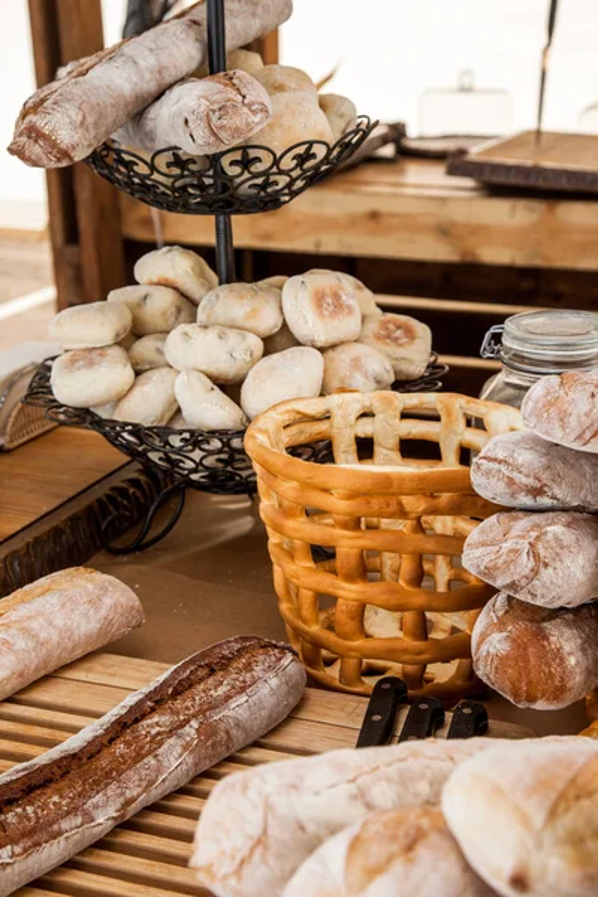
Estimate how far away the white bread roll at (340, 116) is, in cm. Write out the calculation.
Opposite edges: (320, 94), (339, 138)
Physical size: about 5.0 cm
Apparent size = sqrt((339 - 320)^2 + (138 - 94)^2) = 48 px
Focal length: about 1090 px
Distance from the camera = focal length * physical size / apparent size = 1090 * 5.0 / 48 = 113.5 cm
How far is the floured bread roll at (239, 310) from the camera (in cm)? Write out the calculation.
Opposite edges: (199, 303), (283, 323)
Physical size: about 8.6 cm
Apparent size = sqrt((283 - 199)^2 + (323 - 303)^2) = 86 px
Distance from the camera = focal length * physical size / apparent size = 1090 * 8.6 / 86 = 109.0 cm
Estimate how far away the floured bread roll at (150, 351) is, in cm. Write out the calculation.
Opposite edges: (147, 335), (147, 370)
Physical size: about 3.7 cm
Apparent size = 370 - 335 = 35 px
Distance from the camera = focal length * physical size / apparent size = 1090 * 3.7 / 35 = 115.2 cm
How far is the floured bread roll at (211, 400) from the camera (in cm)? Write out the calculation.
Opposite edges: (181, 371), (242, 429)
Physical size: about 8.0 cm
Apparent size = sqrt((242 - 181)^2 + (429 - 371)^2) = 84 px
Distance from the camera = focal length * physical size / apparent size = 1090 * 8.0 / 84 = 103.8 cm
